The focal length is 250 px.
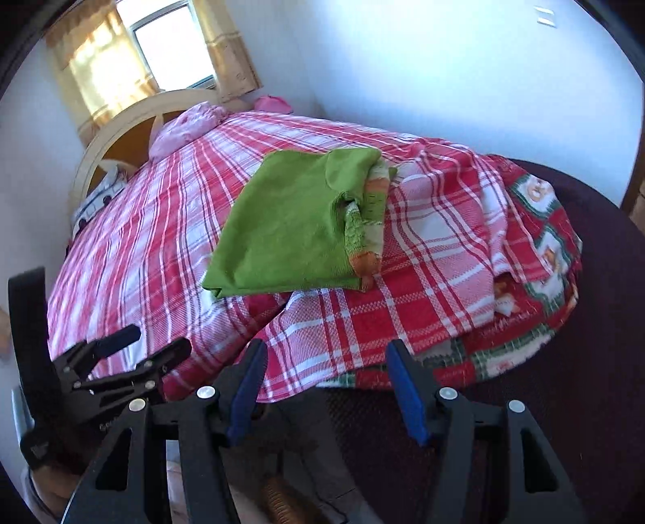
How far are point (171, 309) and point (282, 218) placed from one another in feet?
0.661

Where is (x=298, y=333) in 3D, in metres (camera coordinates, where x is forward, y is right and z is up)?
(0.206, -0.020, -0.060)

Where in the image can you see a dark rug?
(598,323)

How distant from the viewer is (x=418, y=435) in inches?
2.46

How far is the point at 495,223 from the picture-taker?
0.778ft

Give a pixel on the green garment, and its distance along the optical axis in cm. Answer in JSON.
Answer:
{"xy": [290, 222], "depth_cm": 26.1}

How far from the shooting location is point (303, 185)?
31.7cm

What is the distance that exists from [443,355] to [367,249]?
0.108 m

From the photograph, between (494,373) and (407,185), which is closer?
(494,373)

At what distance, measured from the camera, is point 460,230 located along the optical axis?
0.244m

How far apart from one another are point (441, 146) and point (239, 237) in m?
0.343

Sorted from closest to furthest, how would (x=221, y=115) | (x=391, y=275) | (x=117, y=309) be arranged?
(x=391, y=275) < (x=117, y=309) < (x=221, y=115)

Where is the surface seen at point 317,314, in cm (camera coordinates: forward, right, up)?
(21.5, -0.4, -4.6)

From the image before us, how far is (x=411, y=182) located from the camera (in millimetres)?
277

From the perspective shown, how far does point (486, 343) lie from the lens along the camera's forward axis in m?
0.165

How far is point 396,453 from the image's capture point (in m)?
0.132

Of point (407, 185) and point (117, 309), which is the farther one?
point (117, 309)

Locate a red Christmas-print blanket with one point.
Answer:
[564,227]

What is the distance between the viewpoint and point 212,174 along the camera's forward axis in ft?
2.123

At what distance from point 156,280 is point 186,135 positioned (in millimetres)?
1402
